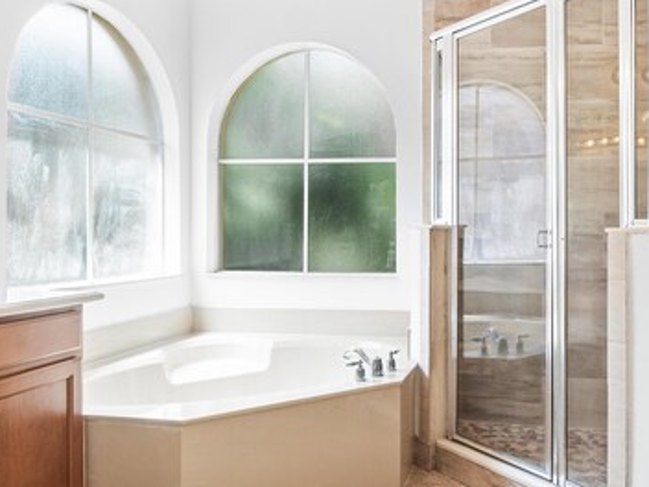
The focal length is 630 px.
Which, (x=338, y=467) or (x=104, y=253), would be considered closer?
(x=338, y=467)

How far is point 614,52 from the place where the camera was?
7.15ft

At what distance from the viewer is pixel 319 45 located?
373 centimetres

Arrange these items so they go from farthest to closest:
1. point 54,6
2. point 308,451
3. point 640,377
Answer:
1. point 54,6
2. point 308,451
3. point 640,377

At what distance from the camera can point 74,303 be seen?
2.29m

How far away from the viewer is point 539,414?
2.63m

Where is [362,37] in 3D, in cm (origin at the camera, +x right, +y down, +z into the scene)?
(23, -118, 361)

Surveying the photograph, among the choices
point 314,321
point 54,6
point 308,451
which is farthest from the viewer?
point 314,321

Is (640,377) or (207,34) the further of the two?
(207,34)

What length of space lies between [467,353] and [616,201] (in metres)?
1.11

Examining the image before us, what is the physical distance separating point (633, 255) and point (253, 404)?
145 centimetres

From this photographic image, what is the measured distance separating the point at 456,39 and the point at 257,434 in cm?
208

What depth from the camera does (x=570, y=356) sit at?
97.7 inches

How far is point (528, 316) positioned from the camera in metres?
2.70

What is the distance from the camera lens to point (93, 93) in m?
3.37

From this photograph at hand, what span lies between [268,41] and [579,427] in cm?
272

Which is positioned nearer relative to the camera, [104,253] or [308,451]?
[308,451]

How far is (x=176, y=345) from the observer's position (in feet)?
11.4

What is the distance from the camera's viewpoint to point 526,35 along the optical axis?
8.68ft

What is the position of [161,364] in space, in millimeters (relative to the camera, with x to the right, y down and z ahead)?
(-776, 585, 3207)

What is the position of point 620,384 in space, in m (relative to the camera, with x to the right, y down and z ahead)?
(0.99, 0.47, 2.02)

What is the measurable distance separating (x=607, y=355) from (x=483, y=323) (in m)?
0.80

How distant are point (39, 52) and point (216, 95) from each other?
1082 mm
